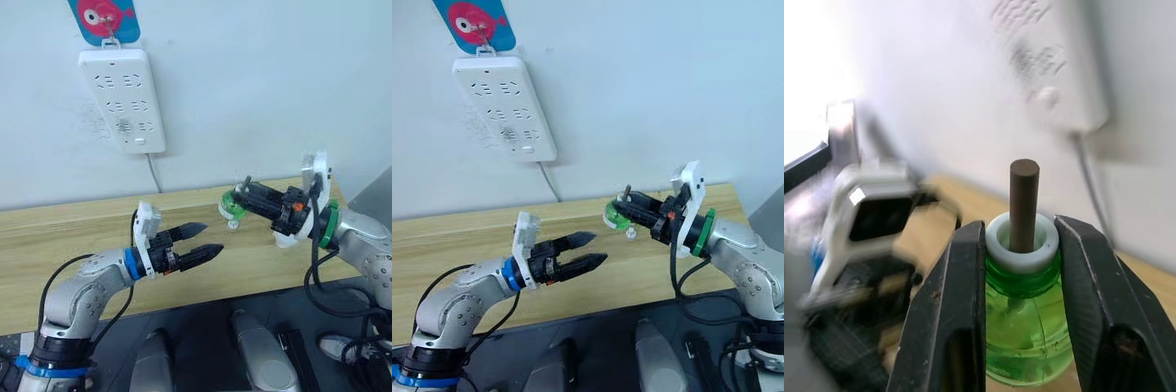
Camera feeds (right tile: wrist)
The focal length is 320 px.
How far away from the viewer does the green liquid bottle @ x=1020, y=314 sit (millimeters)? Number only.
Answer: 97
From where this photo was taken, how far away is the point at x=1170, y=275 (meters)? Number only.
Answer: 0.314
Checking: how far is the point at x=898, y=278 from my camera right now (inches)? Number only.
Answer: 7.9
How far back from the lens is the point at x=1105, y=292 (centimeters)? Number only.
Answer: 6.4
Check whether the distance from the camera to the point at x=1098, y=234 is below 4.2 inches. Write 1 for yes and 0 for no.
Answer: 1
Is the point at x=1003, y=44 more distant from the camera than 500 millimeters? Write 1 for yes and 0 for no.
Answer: 0
